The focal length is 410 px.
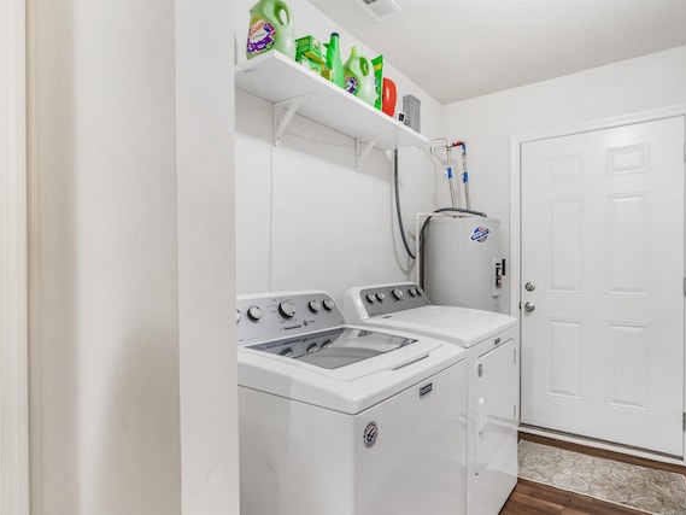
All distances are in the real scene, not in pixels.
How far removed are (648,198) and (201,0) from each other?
9.07 ft

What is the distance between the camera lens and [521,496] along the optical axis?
2085 millimetres

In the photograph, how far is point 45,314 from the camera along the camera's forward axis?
894mm

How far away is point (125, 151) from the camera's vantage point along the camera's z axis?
0.74 m

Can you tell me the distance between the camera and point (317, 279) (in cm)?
206

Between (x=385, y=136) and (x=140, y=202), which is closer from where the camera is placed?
(x=140, y=202)

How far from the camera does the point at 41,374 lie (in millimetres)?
896

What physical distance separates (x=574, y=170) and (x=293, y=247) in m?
2.02

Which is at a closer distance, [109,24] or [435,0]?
[109,24]

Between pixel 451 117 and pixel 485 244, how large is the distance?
3.73 feet

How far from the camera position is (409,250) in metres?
2.82

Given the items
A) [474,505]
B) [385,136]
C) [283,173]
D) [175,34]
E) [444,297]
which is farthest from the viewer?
[444,297]

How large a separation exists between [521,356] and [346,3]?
2466mm

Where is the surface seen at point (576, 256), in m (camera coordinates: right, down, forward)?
(1.55, -0.01, 2.72)

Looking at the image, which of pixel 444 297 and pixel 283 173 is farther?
pixel 444 297

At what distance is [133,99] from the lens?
0.72 metres

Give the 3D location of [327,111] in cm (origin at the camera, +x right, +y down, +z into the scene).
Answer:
(-7, -67, 190)

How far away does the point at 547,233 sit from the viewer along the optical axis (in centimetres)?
283

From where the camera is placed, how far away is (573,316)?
2.73 meters

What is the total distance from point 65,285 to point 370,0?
1.79 metres

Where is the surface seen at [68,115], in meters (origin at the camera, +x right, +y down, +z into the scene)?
(-0.56, -0.29, 0.85)

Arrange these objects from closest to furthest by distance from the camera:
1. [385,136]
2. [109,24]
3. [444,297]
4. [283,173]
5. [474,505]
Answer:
[109,24] < [474,505] < [283,173] < [385,136] < [444,297]

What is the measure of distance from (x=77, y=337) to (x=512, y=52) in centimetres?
260
